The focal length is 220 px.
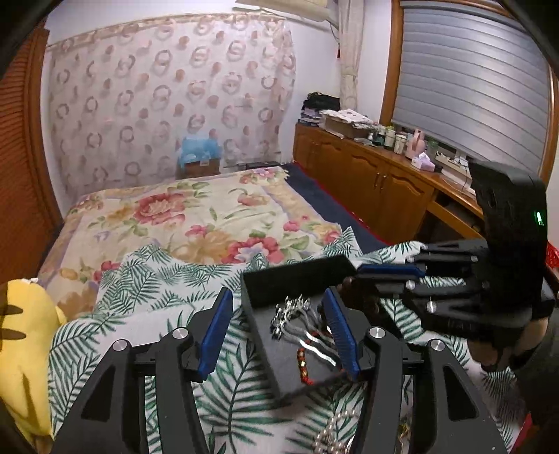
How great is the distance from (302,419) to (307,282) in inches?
6.22

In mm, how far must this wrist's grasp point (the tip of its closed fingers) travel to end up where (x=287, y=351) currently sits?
112

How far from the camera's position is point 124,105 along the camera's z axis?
3.783 ft

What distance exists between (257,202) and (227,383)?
92.8 centimetres

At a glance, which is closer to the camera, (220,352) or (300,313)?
(220,352)

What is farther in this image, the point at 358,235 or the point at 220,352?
the point at 358,235

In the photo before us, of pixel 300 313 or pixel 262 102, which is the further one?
pixel 262 102

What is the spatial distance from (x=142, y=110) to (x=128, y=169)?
1.728ft

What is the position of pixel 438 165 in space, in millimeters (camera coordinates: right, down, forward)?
(1196, -547, 1234)

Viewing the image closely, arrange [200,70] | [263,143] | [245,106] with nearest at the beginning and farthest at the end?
[200,70] < [245,106] < [263,143]

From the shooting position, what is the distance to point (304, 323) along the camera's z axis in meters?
0.22

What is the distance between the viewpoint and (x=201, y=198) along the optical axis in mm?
1018

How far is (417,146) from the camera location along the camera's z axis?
1.21 metres

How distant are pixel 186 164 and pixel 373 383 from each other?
184.7cm

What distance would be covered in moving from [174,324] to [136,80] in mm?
1923

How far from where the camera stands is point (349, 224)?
3.104 ft

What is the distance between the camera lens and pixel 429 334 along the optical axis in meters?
0.22

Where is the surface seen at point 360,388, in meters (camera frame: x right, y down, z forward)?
(0.084, 0.158, 0.174)

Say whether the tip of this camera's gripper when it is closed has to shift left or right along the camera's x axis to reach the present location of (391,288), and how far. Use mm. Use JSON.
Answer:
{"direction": "right", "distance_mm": 84}

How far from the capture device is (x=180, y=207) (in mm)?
943

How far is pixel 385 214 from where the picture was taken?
1.38m

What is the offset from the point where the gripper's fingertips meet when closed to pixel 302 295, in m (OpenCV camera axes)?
(0.028, 0.036, 0.126)

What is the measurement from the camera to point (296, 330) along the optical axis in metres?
0.22

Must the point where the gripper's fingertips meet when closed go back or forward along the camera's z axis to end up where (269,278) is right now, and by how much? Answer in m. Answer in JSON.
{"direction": "forward", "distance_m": 0.098}

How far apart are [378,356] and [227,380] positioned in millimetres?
172

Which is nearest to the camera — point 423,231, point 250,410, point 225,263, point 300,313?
point 250,410

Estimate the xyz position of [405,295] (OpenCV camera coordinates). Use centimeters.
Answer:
(9.0, 4.2, 13.1)
